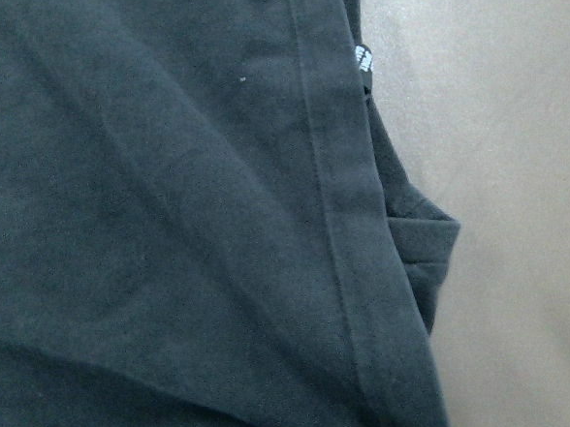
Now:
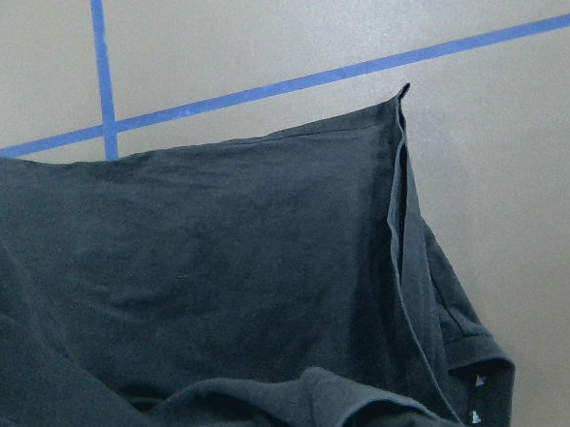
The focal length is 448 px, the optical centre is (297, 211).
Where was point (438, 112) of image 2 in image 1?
out of view
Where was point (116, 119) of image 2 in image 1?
out of view
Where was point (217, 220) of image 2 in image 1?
out of view
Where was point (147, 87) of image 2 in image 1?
out of view
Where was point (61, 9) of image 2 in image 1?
out of view
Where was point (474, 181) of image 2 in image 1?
out of view
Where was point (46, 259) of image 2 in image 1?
out of view
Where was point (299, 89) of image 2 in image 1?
out of view
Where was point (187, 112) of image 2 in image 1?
out of view
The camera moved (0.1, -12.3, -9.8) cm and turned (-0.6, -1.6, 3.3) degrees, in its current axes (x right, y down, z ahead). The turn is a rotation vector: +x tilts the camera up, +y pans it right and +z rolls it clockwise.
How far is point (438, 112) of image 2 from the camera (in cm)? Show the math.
Same point in image 1: out of view, so can't triangulate
Depth by eye ≈ 32.3 cm
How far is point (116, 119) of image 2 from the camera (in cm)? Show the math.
Same point in image 1: out of view, so can't triangulate
Depth by eye ≈ 34.5 cm
